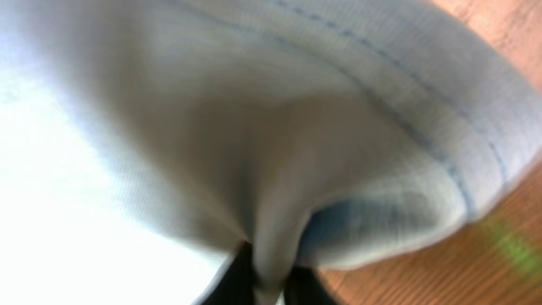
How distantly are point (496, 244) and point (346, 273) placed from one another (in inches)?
2.01

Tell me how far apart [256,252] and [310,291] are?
0.023 metres

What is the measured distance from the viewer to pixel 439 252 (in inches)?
3.77

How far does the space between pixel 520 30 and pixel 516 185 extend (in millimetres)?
45

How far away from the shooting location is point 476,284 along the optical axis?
106 millimetres

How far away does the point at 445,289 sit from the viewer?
0.109 meters

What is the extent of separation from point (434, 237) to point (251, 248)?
0.200ft

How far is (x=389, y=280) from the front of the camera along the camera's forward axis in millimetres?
107

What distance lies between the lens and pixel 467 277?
0.339ft

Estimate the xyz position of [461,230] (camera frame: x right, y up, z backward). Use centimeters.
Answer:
(6.3, -2.6, -8.8)

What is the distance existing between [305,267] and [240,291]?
0.018m

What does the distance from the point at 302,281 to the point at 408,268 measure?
0.203ft

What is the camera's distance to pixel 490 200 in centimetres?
7.9

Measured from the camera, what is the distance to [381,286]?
0.110 meters

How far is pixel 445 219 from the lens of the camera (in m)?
0.085

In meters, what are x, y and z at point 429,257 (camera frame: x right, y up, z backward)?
(0.058, -0.038, -0.097)

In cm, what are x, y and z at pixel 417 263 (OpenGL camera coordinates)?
(5.4, -4.1, -10.0)

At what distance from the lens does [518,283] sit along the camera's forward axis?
10.4 centimetres
